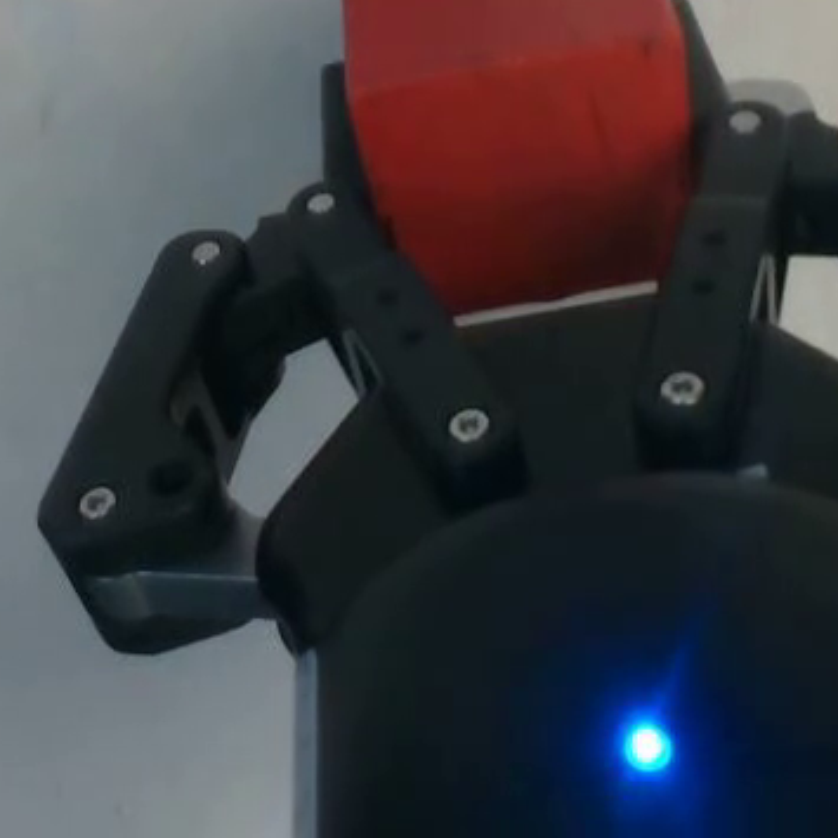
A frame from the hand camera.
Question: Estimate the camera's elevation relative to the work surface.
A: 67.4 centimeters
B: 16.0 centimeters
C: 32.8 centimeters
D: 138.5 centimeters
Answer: C: 32.8 centimeters

